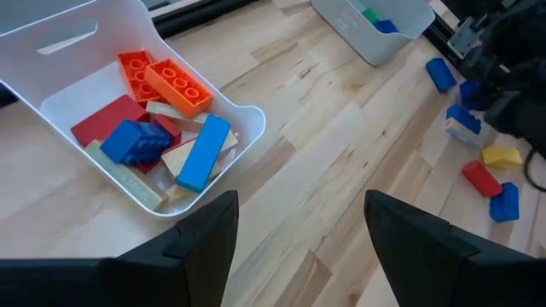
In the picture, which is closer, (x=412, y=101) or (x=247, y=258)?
(x=247, y=258)

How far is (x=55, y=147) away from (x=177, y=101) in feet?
0.414

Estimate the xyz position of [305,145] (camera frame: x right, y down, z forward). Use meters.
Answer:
(0.042, -0.015, 0.382)

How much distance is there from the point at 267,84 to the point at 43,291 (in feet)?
1.251

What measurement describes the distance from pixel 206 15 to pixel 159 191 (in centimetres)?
27.9

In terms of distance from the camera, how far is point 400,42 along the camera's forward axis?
1.483 ft

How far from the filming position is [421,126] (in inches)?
19.39

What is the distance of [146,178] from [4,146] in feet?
0.459

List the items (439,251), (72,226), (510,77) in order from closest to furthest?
(439,251) < (72,226) < (510,77)

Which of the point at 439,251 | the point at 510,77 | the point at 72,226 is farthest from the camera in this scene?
the point at 510,77

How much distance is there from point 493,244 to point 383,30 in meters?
0.553

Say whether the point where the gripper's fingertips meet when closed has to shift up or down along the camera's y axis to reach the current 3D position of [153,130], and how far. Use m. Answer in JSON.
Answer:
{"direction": "up", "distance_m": 0.043}

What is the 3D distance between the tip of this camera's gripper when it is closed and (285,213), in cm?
22.8

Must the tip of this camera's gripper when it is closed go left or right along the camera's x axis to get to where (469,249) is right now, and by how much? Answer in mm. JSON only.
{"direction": "right", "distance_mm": 33}

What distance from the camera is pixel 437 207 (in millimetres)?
431

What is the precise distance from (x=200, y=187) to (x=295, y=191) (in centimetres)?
14.1

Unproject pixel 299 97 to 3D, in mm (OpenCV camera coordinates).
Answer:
(35, -87, 411)

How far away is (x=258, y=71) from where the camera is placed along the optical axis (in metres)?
0.402

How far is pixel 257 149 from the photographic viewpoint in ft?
1.154

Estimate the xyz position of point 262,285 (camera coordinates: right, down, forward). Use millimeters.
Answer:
(-14, 137, 292)

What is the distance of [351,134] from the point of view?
1.384ft

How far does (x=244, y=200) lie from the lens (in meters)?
0.320

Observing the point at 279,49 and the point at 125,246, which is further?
the point at 279,49

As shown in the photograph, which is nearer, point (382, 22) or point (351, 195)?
point (351, 195)

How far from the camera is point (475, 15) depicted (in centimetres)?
71.9

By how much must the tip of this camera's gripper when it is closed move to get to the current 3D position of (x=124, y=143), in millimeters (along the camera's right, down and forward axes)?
(-133, -29, 113)

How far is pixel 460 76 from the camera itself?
24.12 inches
